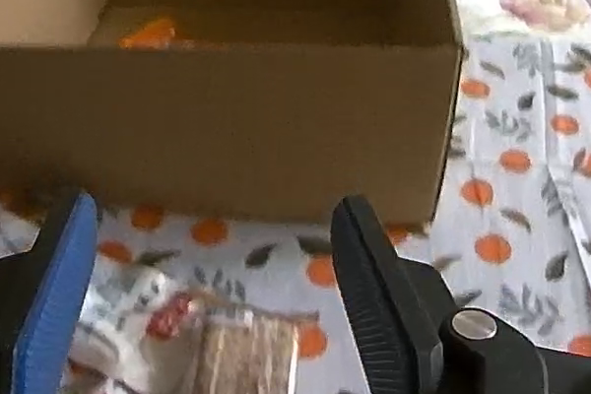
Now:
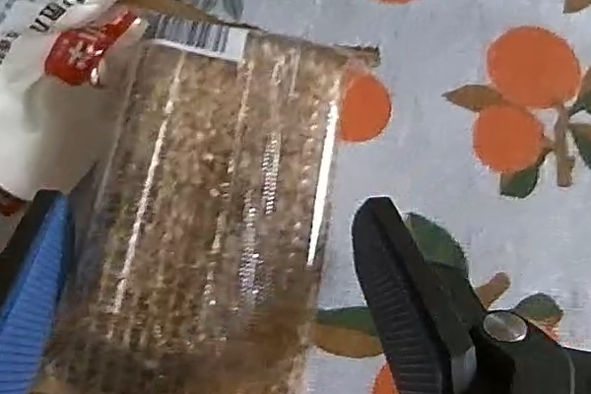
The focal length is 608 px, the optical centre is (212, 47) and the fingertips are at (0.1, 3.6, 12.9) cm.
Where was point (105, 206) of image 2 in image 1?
[193, 391]
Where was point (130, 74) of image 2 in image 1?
[196, 335]
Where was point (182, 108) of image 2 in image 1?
[226, 348]
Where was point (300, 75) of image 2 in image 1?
[279, 329]
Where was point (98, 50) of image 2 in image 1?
[174, 321]
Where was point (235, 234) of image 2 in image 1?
out of view
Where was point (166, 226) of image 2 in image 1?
out of view
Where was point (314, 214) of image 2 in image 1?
[289, 392]
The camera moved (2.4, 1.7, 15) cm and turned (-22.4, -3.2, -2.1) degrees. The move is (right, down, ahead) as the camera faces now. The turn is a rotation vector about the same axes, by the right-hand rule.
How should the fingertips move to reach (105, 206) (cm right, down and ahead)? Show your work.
Match in image 1: (193, 391)
Lens distortion: noticeable, but triangulation still works here
Without the rotation = (193, 391) rotated by (22.4, 3.2, 2.1) degrees = (221, 122)
Shift in x = 221 - 105 = 116 px
Pixels from centre = 221 - 212 = 9 px
Depth = (focal length × move right - pixels from centre × move ahead) / shift = (608 × 2.4 - 9 × 15) / 116 = (1459.2 - 135) / 116 = 1324.2 / 116 = 11.4 cm
Right of the camera ≈ -2.1 cm
Down from the camera ≈ 3.1 cm
From the fingertips = (right, down, depth) - fingertips = (-2.1, 3.1, 11.4) - (0.1, 3.6, 12.9) = (-2.2, -0.5, -1.5) cm
Between the fingers? maybe
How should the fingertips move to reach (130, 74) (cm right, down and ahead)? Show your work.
Match in image 1: (196, 335)
Lens distortion: noticeable, but triangulation still works here
Without the rotation = (196, 335) rotated by (22.4, 3.2, 2.1) degrees = (225, 78)
Shift in x = 225 - 130 = 95 px
Pixels from centre = 225 - 212 = 13 px
Depth = (focal length × move right - pixels from centre × move ahead) / shift = (608 × 2.4 - 13 × 15) / 95 = (1459.2 - 195) / 95 = 1264.2 / 95 = 13.3 cm
Right of the camera = (x - centre x) × depth / focal length = (130 - 212) × 13.3 / 608 = -1.8 cm
Down from the camera = (y - centre y) × depth / focal length = (74 - 47) × 13.3 / 608 = 0.6 cm
From the fingertips = (right, down, depth) - fingertips = (-1.8, 0.6, 13.3) - (0.1, 3.6, 12.9) = (-1.9, -3.0, 0.4) cm
Between the fingers? no
